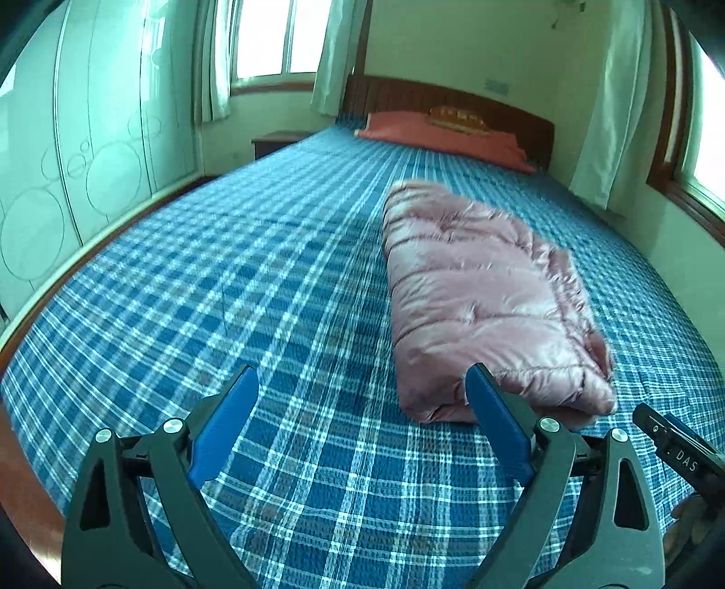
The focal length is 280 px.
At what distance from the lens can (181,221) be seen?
440 millimetres

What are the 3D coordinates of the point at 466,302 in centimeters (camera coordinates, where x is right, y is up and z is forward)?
(8.9, -0.5, 23.0)

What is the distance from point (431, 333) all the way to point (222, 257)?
1.012ft

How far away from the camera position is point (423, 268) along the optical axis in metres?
0.269

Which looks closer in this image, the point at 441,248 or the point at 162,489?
the point at 162,489

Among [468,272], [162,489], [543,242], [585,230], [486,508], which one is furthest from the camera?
[585,230]

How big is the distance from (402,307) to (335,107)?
193.8 cm

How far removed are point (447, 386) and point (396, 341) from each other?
0.216ft

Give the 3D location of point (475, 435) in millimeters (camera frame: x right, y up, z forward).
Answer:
(100, -123, 214)

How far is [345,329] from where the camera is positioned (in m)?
0.297

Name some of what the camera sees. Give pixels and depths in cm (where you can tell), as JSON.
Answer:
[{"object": "wooden headboard", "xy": [453, 99], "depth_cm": 150.9}, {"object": "pink padded jacket", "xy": [480, 295], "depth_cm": 23.8}, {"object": "nightstand", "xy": [276, 140], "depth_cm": 159.2}, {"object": "blue plaid bed", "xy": [271, 281], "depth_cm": 33.9}, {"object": "red pillow", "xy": [444, 137], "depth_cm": 129.4}, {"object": "wardrobe", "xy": [68, 158]}]

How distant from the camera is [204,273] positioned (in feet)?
1.101

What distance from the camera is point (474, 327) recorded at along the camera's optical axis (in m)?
0.210

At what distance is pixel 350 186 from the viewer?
649mm

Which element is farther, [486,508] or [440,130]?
[440,130]

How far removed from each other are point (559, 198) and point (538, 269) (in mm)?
1022

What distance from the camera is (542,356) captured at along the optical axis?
188 millimetres

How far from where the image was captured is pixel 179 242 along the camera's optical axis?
0.385 metres
